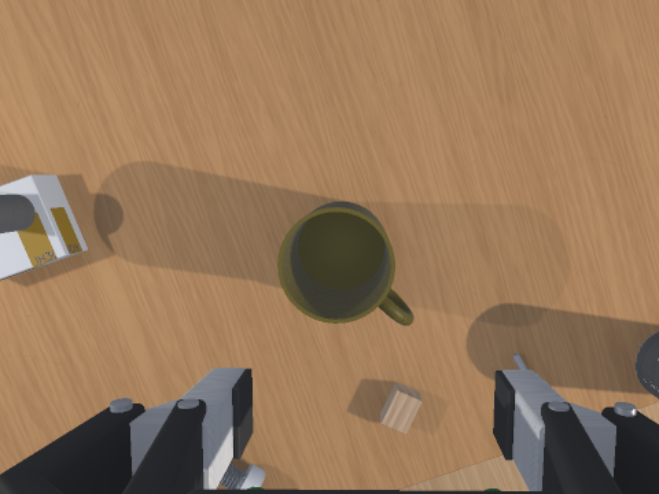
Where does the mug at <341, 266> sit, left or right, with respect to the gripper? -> Pretty sure it's left.
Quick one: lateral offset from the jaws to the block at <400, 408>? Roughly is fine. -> 2 cm to the right, more or less.
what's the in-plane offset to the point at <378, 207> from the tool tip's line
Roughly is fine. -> Go 0 cm to the right and 4 cm up.
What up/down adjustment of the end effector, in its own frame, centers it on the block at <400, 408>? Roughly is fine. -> Looks like 14 cm down.
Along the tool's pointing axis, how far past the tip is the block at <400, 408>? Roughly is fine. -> Still 31 cm.
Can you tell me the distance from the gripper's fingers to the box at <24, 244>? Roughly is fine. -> roughly 40 cm
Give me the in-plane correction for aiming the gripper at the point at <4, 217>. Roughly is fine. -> Adjust 27 cm to the left and 4 cm up.
